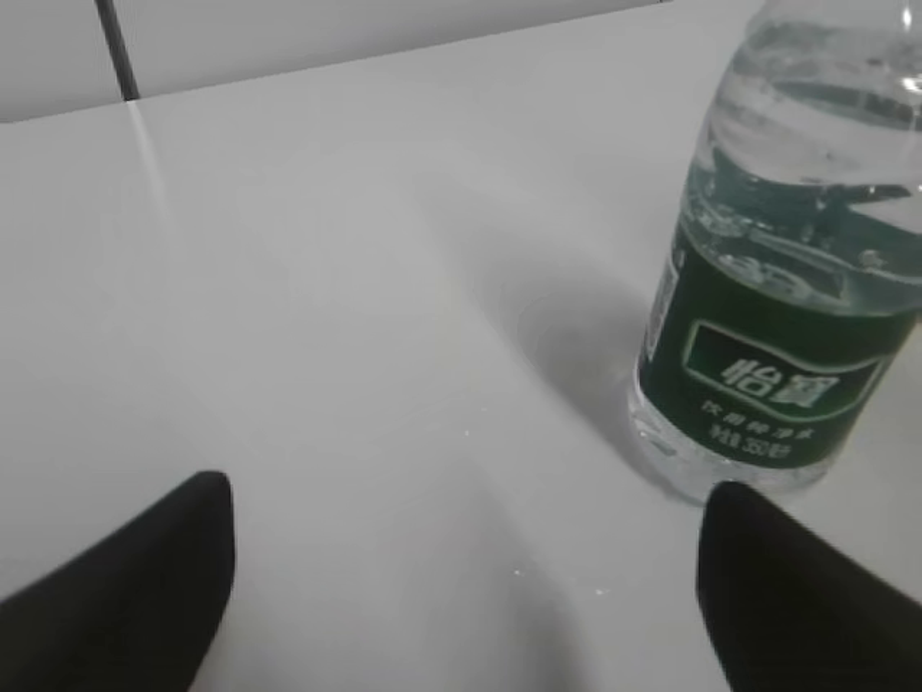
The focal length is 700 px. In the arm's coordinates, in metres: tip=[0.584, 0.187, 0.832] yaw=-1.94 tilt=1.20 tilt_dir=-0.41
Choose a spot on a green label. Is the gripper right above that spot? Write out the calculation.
Green label: at (764, 378)
Going straight down, the gripper lands at: (450, 656)
Offset right in the image ≈ 0.061 m
Offset up in the image ≈ 0.037 m
Image right, in the arm's axes = (cos(yaw), sin(yaw)) = (cos(-1.94), sin(-1.94)) = (-0.361, -0.933)
Image up, in the arm's axes = (-sin(yaw), cos(yaw)) = (0.933, -0.361)
Move = offset right × image right + offset up × image up = 0.061 × (-0.361, -0.933) + 0.037 × (0.933, -0.361) = (0.013, -0.070) m
Goal = tip + move = (0.584, 0.187) + (0.013, -0.070) = (0.597, 0.117) m
Distance to move = √(0.013² + (-0.070)²) = 0.071 m
Lined up (within 0.02 m)? 0.071 ≥ 0.02, so no
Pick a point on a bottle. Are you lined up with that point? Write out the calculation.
Bottle: at (788, 299)
Going straight down, the gripper lands at: (450, 656)
Offset right in the image ≈ 0.058 m
Offset up in the image ≈ 0.039 m
Image right, in the arm's axes = (cos(yaw), sin(yaw)) = (cos(-1.94), sin(-1.94)) = (-0.361, -0.933)
Image up, in the arm's axes = (-sin(yaw), cos(yaw)) = (0.933, -0.361)
Move = offset right × image right + offset up × image up = 0.058 × (-0.361, -0.933) + 0.039 × (0.933, -0.361) = (0.015, -0.068) m
Goal = tip + move = (0.584, 0.187) + (0.015, -0.068) = (0.599, 0.119) m
Distance to move = √(0.015² + (-0.068)²) = 0.070 m
Lined up (within 0.02 m)? 0.070 ≥ 0.02, so no
